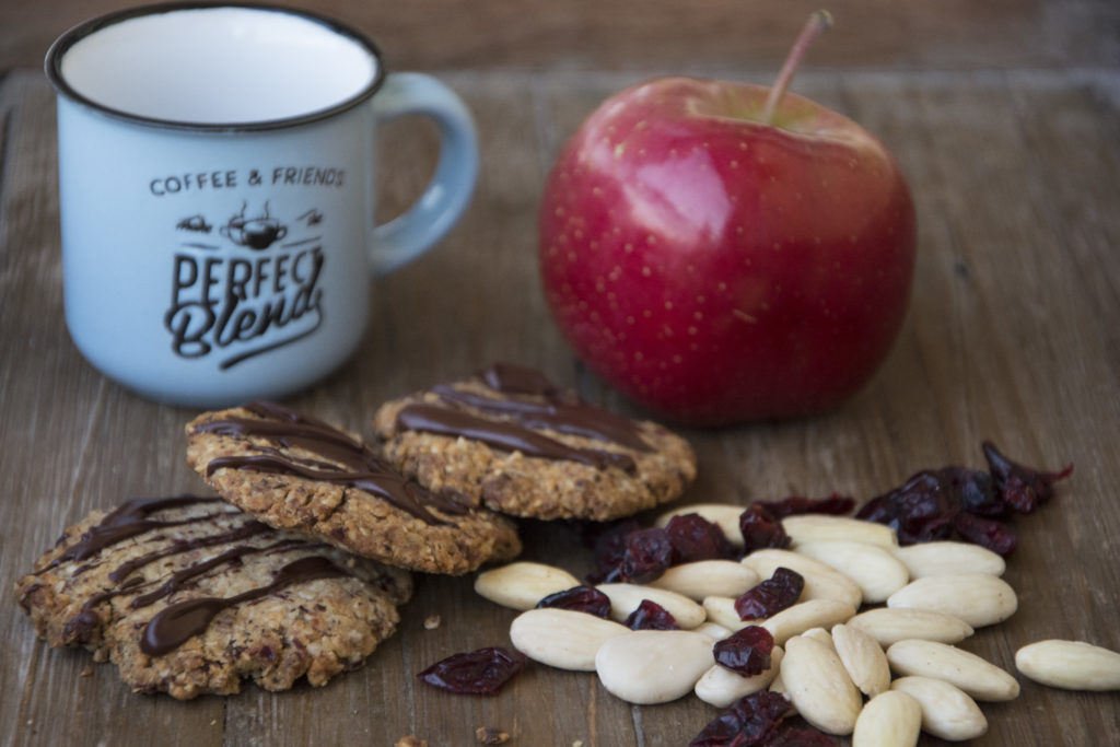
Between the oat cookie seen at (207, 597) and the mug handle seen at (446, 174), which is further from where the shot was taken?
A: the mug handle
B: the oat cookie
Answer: A: the mug handle
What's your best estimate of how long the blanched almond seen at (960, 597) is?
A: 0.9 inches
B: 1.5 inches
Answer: A: 0.9 inches
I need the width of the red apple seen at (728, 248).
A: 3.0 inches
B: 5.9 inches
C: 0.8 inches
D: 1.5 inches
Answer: A: 3.0 inches
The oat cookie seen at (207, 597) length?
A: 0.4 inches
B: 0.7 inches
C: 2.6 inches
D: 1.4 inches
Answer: C: 2.6 inches
